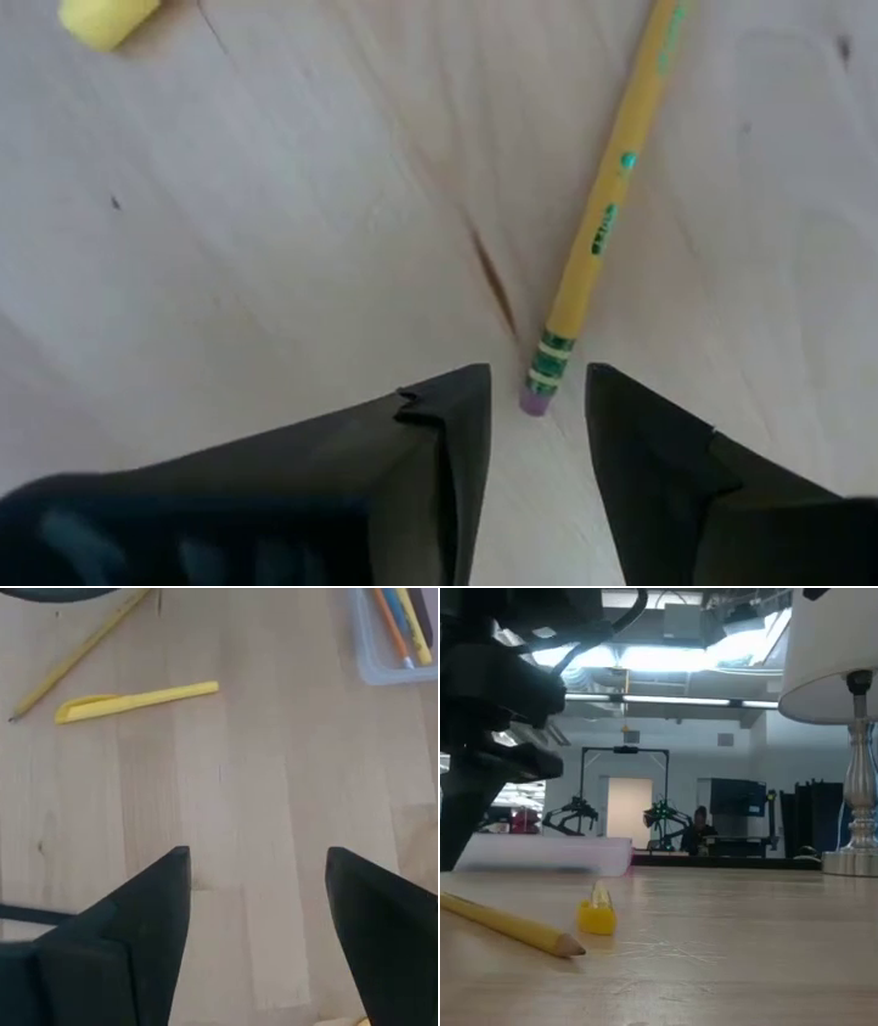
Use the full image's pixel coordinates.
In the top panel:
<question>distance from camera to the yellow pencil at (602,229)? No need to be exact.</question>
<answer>11 cm</answer>
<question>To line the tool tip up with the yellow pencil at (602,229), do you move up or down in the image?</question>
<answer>Up</answer>
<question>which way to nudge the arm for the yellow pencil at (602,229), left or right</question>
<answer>Right</answer>
